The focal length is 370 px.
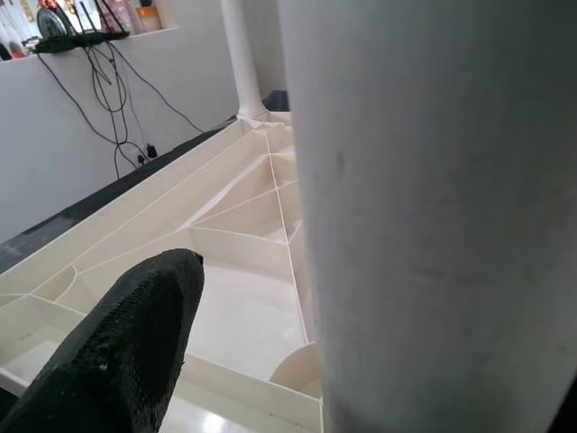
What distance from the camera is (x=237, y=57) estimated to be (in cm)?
54.0

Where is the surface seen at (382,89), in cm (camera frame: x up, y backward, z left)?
(1.6, -4.8, -1.2)

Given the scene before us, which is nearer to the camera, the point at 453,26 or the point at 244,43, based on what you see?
the point at 453,26

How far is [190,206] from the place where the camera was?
0.369 metres

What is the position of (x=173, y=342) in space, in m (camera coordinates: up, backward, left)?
(-0.028, -0.080, 0.025)

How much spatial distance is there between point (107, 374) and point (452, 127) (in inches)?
2.53

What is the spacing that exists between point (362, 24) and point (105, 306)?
0.066 m

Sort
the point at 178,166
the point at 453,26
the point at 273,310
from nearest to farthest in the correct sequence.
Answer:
the point at 453,26 < the point at 273,310 < the point at 178,166

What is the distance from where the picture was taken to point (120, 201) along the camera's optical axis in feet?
1.153

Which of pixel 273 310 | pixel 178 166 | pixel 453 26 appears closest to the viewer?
pixel 453 26

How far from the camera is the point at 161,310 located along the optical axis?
0.248ft

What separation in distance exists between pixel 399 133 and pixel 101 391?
0.061 metres

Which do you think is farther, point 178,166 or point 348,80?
point 178,166

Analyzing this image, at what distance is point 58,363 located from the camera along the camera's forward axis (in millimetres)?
61

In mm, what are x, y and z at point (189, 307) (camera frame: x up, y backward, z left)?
(-23, -88, 24)

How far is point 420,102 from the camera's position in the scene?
4.6 centimetres

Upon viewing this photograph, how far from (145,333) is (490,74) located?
2.73 inches

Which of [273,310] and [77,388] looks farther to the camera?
[273,310]

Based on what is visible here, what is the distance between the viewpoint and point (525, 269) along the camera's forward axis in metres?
0.049

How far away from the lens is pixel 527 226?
47 millimetres

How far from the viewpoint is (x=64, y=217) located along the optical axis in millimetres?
417

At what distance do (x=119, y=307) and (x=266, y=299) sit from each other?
184 millimetres

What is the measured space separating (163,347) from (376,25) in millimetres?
70
